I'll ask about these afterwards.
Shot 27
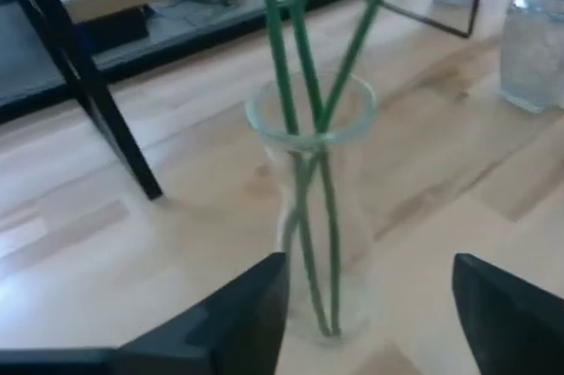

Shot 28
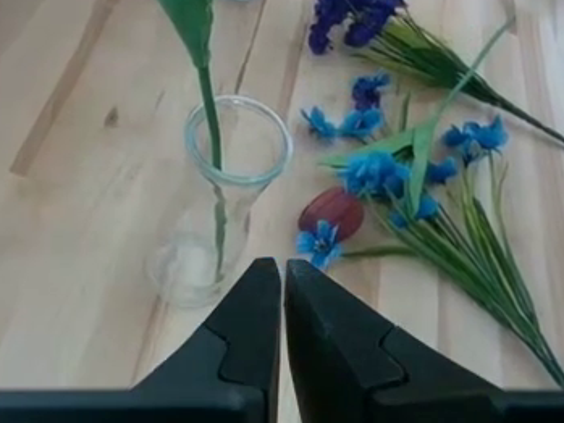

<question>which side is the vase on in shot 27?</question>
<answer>right</answer>
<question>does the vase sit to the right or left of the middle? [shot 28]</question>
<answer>left</answer>
